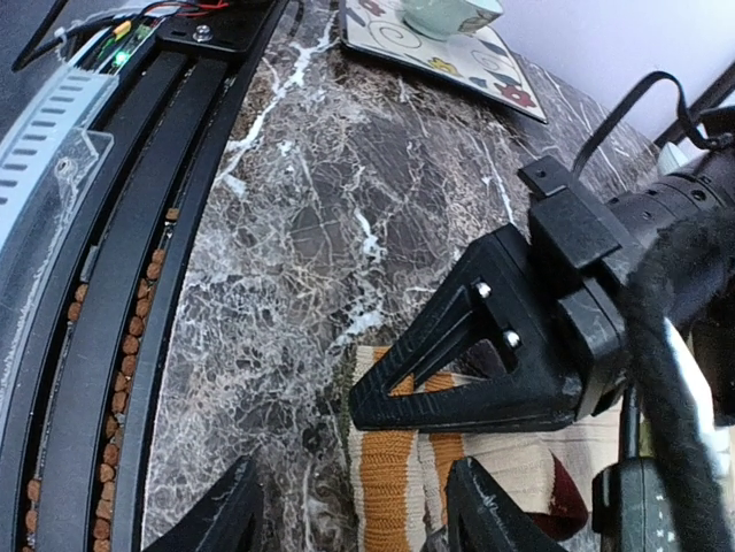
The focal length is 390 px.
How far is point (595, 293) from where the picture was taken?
3.59 inches

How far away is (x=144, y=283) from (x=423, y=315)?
4.57 inches

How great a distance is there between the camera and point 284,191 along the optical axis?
197 millimetres

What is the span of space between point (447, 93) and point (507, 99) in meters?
0.06

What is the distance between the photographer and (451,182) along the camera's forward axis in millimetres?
249

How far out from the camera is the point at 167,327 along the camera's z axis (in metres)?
0.14

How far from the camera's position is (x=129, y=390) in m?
0.13

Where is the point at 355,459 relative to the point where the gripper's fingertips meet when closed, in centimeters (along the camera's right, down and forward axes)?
(-0.1, 1.4, 3.8)

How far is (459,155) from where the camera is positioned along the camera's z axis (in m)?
0.27

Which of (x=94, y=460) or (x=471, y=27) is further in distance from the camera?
(x=471, y=27)

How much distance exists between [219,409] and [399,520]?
0.08m

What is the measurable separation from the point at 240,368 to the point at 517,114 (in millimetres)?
345

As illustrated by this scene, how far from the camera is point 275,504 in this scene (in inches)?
4.99

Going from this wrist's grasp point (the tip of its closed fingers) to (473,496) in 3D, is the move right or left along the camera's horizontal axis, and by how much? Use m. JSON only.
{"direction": "right", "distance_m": 0.024}

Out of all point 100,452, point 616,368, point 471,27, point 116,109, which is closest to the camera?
point 616,368

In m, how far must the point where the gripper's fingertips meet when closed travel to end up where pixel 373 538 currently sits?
0.05

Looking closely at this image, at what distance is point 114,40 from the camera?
21.1cm

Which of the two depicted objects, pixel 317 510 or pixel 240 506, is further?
pixel 317 510

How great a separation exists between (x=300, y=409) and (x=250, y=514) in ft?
0.24

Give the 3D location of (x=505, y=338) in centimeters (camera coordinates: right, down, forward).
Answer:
(4.6, 1.9, 11.5)

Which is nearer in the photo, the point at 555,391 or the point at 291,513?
the point at 555,391

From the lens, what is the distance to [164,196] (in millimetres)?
171

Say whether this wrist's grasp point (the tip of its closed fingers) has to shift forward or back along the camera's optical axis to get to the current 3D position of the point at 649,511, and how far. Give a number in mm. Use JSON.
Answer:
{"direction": "back", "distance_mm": 21}

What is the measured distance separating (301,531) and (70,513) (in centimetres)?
8.6

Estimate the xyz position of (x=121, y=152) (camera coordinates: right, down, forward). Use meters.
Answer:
(-0.122, -0.064, 0.171)

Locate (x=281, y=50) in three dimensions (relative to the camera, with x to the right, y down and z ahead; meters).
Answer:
(-0.057, -0.172, 0.262)

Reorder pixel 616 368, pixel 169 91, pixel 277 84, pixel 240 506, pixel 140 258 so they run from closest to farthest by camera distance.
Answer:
pixel 240 506, pixel 616 368, pixel 140 258, pixel 169 91, pixel 277 84
